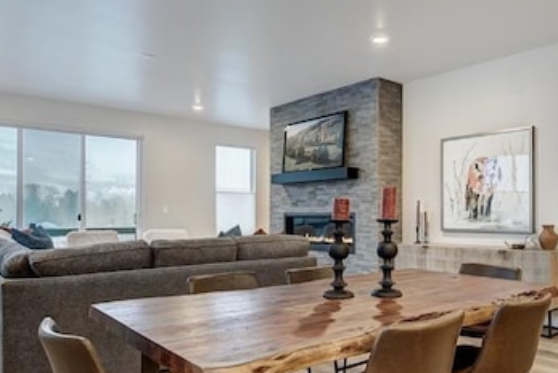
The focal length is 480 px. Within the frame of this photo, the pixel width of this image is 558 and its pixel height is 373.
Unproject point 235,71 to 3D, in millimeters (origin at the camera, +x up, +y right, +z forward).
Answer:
(1258, -456, 5492)

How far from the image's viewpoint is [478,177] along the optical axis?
4.80 metres

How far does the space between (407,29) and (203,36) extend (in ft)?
5.84

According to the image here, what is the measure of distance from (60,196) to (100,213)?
0.59 m

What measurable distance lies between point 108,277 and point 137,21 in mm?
2196

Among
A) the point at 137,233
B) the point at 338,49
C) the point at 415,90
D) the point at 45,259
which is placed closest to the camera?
the point at 45,259

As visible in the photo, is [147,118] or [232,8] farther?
[147,118]

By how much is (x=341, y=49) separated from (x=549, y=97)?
77.9 inches

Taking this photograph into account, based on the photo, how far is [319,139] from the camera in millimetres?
6258

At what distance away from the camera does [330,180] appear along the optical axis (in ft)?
19.9

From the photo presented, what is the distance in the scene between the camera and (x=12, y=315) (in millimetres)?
2740

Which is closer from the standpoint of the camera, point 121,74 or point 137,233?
point 121,74

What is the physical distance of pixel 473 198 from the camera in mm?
4821

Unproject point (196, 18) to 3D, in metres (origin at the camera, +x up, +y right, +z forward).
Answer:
(1.33, -0.64, 4.03)

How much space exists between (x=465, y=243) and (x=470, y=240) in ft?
0.20

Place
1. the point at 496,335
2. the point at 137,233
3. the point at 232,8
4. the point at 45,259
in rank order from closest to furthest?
the point at 496,335
the point at 45,259
the point at 232,8
the point at 137,233

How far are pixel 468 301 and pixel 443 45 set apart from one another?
10.3 ft

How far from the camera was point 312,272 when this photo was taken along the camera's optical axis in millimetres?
2786

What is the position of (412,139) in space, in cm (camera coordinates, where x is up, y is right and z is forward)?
(55, 158, 558)

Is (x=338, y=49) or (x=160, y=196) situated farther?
(x=160, y=196)

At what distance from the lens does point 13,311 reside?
2747 mm

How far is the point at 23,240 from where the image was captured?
4.86 meters

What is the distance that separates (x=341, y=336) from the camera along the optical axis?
1.41 meters
